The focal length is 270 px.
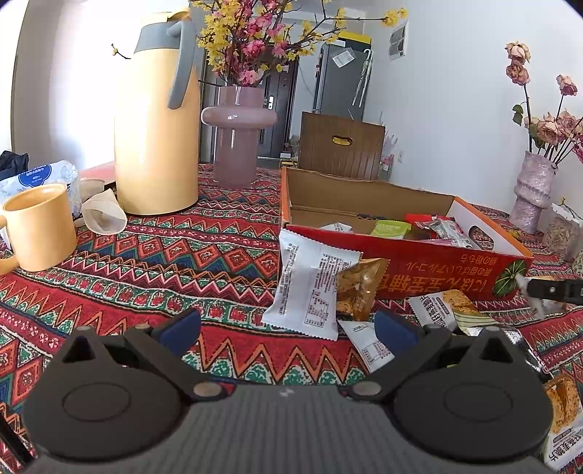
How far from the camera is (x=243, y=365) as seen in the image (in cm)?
17.6

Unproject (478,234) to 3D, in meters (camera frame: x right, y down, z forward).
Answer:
(0.309, -0.014, 0.366)

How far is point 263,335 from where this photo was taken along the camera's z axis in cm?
20.6

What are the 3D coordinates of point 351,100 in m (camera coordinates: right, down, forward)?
(0.722, -1.641, 2.782)

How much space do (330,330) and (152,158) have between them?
316 mm

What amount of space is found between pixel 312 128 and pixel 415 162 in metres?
0.887

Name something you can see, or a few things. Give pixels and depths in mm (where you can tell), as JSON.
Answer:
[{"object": "tall yellow jug", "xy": [157, 120], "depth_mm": 310}, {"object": "tipped paper cup", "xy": [104, 217], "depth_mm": 314}, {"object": "white packet", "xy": [310, 284], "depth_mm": 197}, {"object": "yellow mug", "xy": [36, 226]}]

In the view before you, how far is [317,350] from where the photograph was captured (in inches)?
7.76

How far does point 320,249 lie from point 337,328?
73 millimetres

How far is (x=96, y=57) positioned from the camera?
1.802m

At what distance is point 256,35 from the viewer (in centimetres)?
34.9

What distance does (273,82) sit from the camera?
4199 mm

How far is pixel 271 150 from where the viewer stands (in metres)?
4.370

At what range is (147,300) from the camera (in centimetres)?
21.6

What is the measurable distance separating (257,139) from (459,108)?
4.177 feet

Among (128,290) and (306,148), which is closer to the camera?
(128,290)

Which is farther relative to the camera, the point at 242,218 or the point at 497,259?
the point at 242,218

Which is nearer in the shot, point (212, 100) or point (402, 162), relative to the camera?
point (402, 162)
